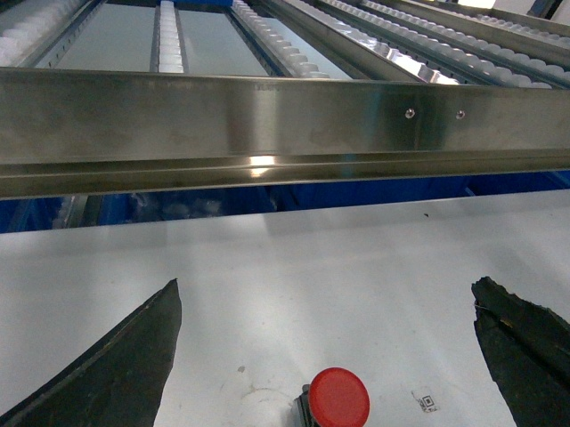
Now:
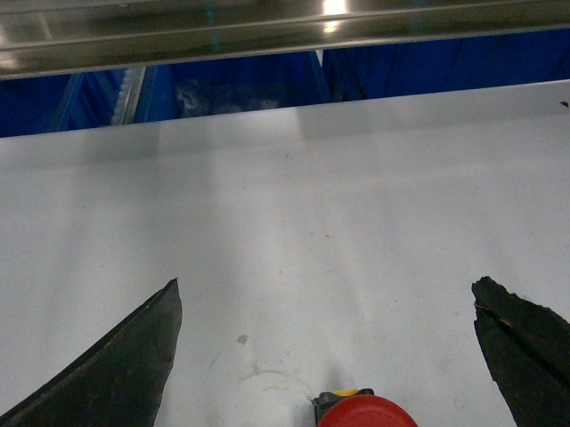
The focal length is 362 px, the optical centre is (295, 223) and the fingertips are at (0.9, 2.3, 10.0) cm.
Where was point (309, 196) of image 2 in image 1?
[277, 272]
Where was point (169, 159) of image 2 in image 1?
[175, 248]
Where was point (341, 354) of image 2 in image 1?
[308, 374]
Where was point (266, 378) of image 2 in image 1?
[260, 394]
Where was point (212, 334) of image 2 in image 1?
[219, 367]
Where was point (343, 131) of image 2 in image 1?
[296, 230]
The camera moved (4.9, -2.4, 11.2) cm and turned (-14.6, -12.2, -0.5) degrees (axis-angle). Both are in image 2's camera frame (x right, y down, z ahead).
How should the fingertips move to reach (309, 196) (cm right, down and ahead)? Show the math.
Same point in image 1: (277, 272)
Lens distortion: small
Without the rotation = (277, 272) rotated by (14.6, 12.2, 0.5) degrees = (355, 179)
Shift in x = 355 − 309 = 46 px
Pixels from centre = 355 − 295 = 60 px
Depth = (focal length × move right − pixels from centre × move ahead) / shift = (362 × 4.9 − 60 × 11.2) / 46 = (1773.8 − 672) / 46 = 1101.8 / 46 = 24.0 cm
Right of the camera = (x − centre x) × depth / focal length = (309 − 295) × 24.0 / 362 = 0.9 cm
Down from the camera = (y − centre y) × depth / focal length = (196 − 223) × 24.0 / 362 = -1.8 cm
From the fingertips = (right, down, depth) − fingertips = (0.9, -1.8, 24.0) − (0.9, 2.3, 10.0) = (0.0, -4.1, 14.0) cm
Between the fingers? no
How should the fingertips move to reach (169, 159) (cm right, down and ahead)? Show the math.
Same point in image 1: (175, 248)
Lens distortion: small
Without the rotation = (175, 248) rotated by (14.6, 12.2, 0.5) degrees = (255, 155)
Shift in x = 255 − 169 = 86 px
Pixels from centre = 255 − 295 = -40 px
Depth = (focal length × move right − pixels from centre × move ahead) / shift = (362 × 4.9 − (-40) × 11.2) / 86 = (1773.8 − (-448)) / 86 = 2221.8 / 86 = 25.8 cm
Right of the camera = (x − centre x) × depth / focal length = (169 − 295) × 25.8 / 362 = -9.0 cm
Down from the camera = (y − centre y) × depth / focal length = (159 − 223) × 25.8 / 362 = -4.6 cm
From the fingertips = (right, down, depth) − fingertips = (-9.0, -4.6, 25.8) − (0.9, 2.3, 10.0) = (-9.9, -6.9, 15.8) cm
Between the fingers? no
